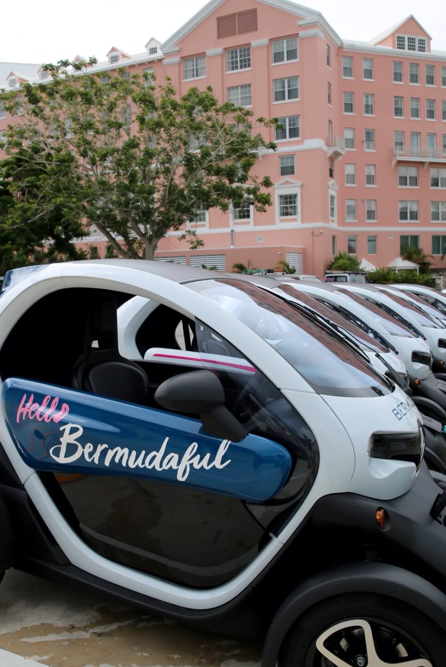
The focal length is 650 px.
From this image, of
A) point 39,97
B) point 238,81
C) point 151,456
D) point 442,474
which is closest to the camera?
point 151,456

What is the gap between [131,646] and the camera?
10.2ft

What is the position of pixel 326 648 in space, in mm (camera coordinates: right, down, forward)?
(376, 1150, 2419)

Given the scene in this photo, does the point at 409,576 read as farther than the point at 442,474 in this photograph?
No

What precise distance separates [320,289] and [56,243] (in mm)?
29659

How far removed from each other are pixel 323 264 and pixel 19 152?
21.3m

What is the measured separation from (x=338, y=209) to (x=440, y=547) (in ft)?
146

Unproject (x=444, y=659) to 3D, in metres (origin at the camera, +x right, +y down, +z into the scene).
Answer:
(0.76, 1.11, 2.27)

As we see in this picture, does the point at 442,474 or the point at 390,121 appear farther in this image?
the point at 390,121

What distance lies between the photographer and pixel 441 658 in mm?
2278

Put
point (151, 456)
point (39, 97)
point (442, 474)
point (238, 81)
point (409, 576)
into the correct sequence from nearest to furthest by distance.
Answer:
point (409, 576), point (151, 456), point (442, 474), point (39, 97), point (238, 81)

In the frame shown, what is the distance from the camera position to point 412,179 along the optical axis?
48517 mm

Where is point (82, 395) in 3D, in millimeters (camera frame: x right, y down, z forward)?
(-647, 282, 2989)

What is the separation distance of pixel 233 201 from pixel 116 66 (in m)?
27.5

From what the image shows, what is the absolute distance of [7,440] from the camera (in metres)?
3.23

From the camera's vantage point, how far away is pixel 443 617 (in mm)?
2245

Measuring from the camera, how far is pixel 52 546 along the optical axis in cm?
313

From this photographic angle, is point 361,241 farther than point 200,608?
Yes

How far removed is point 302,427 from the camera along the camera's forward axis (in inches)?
102

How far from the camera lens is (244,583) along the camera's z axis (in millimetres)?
2629

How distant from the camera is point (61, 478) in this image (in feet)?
10.1

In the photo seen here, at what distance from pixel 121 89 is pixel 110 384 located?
2478 centimetres

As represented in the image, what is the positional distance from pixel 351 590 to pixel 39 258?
36.1 meters
